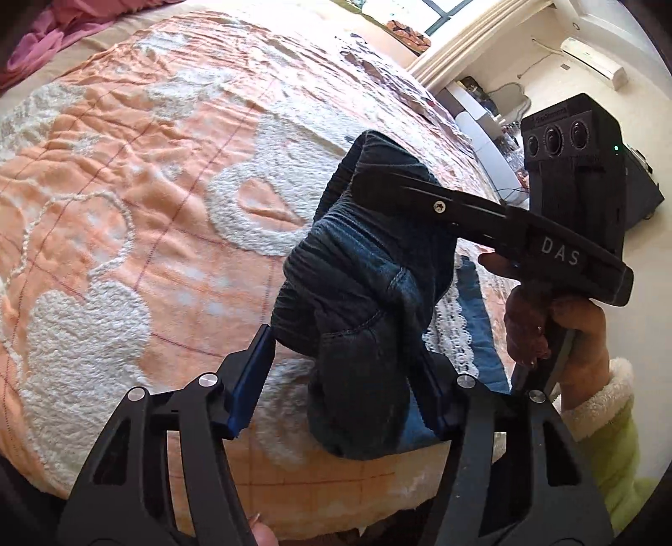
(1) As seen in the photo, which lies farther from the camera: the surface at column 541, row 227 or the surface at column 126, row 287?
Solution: surface at column 126, row 287
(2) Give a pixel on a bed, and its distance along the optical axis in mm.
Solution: column 126, row 189, 132 mm
